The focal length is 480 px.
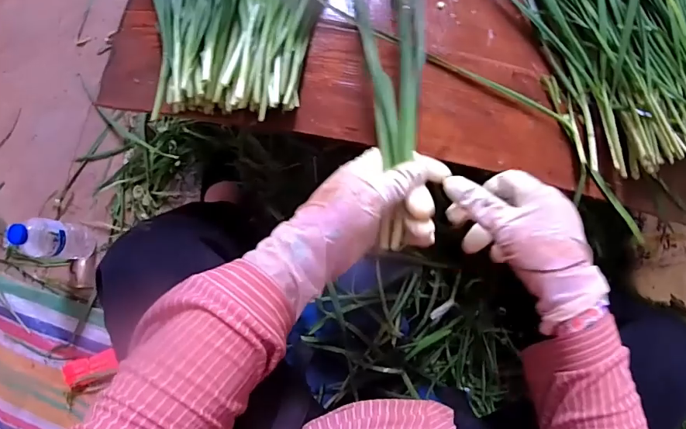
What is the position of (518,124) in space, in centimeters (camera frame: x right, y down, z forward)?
(18.0, -9.5, 46.3)

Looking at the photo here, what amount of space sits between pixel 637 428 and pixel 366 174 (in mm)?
287

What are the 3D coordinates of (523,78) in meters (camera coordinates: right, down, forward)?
(0.191, -0.147, 0.468)

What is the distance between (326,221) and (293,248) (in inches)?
1.23

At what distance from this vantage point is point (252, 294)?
31.4cm

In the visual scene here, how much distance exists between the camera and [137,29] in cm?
48.8

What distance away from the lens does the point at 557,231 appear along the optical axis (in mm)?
311

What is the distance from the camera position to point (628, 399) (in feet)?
0.921

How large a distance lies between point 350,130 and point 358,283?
0.603ft

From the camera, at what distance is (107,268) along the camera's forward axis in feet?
1.147

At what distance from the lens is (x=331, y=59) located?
0.484 m

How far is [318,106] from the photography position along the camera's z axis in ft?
1.557

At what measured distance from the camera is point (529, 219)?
324 millimetres

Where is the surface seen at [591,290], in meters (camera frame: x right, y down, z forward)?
(0.171, 0.050, 0.293)

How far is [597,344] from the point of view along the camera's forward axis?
0.968 feet
